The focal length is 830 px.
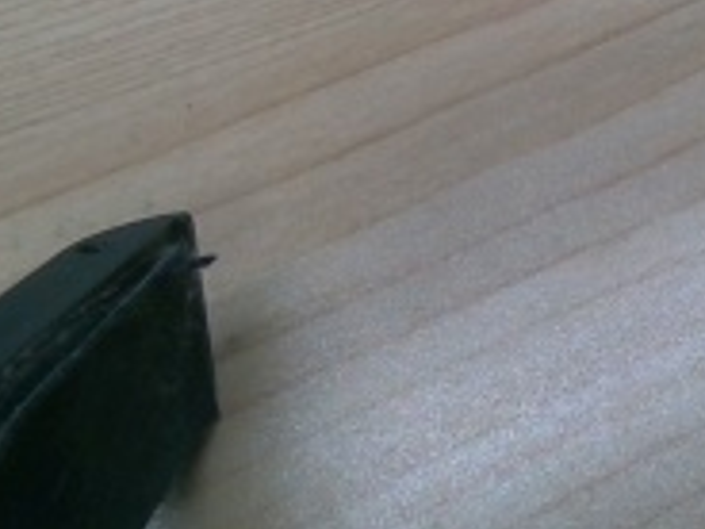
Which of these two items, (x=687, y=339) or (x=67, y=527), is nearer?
(x=67, y=527)

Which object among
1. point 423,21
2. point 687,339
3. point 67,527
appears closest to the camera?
point 67,527

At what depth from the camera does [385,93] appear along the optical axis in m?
0.12

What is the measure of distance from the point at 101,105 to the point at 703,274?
84mm

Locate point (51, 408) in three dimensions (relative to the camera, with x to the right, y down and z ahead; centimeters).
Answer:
(-2.2, 1.1, 7.0)

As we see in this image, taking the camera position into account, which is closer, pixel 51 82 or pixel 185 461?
pixel 185 461

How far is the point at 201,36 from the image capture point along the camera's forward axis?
0.12 m

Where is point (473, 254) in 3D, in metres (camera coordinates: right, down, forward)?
(0.015, -0.001, 0.103)

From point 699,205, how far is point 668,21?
29 mm

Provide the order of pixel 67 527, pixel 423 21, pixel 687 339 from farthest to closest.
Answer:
pixel 423 21, pixel 687 339, pixel 67 527

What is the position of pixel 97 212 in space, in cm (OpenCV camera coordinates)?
(-3.2, -0.7, 11.6)

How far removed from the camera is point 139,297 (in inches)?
3.13

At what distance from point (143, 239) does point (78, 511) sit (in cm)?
2.4

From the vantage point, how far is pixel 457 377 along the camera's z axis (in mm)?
98

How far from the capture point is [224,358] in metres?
0.10

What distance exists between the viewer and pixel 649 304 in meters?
0.10

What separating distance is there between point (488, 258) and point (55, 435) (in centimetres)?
5.2

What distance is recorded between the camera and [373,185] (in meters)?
0.11

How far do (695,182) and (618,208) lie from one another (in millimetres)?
11

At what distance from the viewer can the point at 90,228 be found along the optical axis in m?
0.12

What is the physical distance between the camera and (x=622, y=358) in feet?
0.31

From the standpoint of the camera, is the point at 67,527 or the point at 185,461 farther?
the point at 185,461

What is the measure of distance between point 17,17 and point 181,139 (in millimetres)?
35
